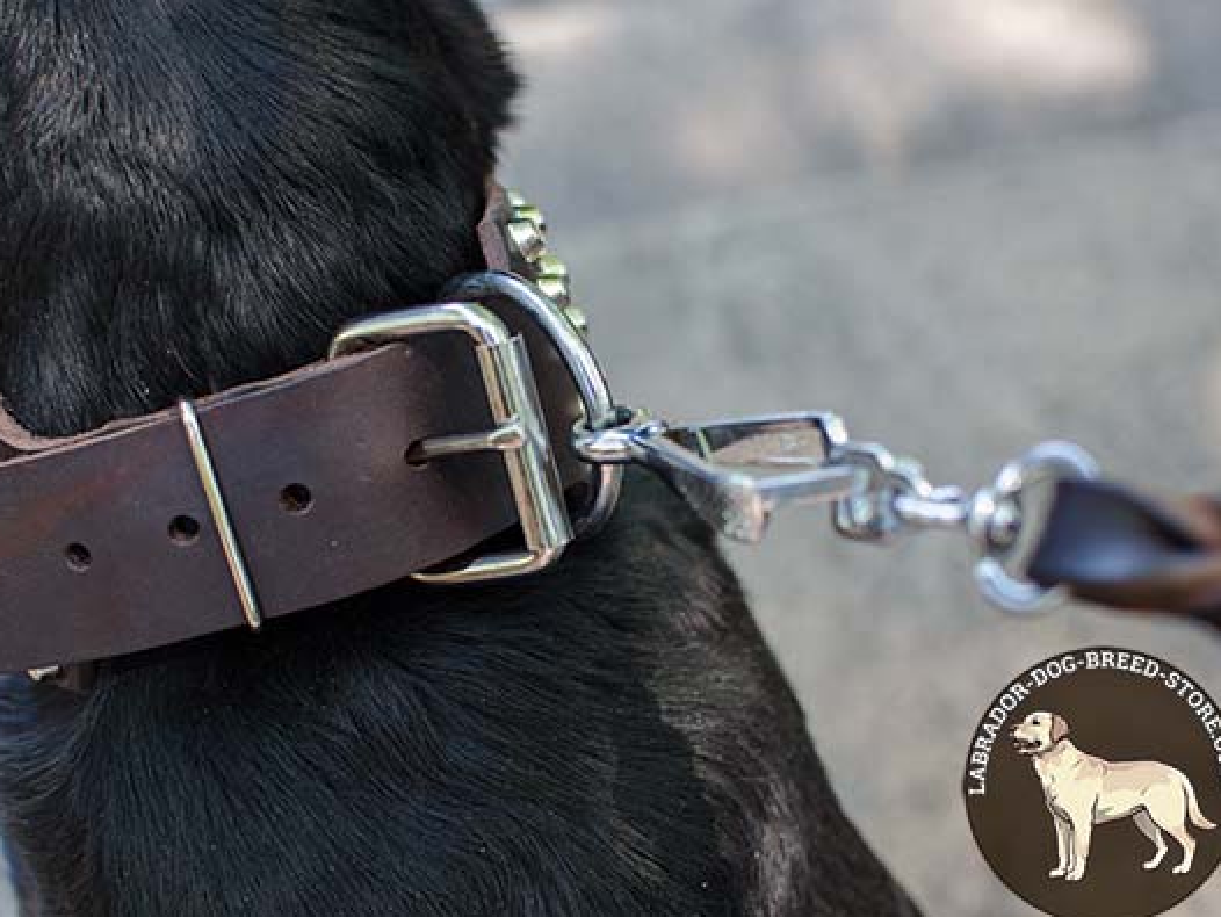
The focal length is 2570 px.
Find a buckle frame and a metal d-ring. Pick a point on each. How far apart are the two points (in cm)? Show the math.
Buckle frame: at (502, 437), depth ≈ 48.0 cm
Metal d-ring: at (574, 367), depth ≈ 48.0 cm
Difference in the image plane ≈ 1.9 cm
Depth difference = 48.0 - 48.0 = 0.0 cm
Distance = √(difference in the image plane² + depth difference²) = √(1.9² + 0.0²) = 1.9 cm
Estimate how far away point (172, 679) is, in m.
0.505
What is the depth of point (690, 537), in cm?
54.5
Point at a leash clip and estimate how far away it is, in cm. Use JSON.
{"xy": [734, 463], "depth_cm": 47.7}
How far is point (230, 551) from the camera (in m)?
0.478
